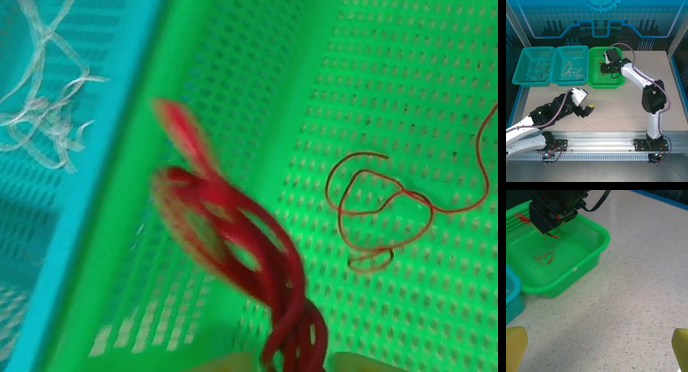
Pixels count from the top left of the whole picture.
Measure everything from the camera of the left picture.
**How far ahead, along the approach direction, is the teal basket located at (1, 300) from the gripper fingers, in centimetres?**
13.4 cm along the approach axis.

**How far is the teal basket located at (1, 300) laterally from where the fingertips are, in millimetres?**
Just about 183 mm left.

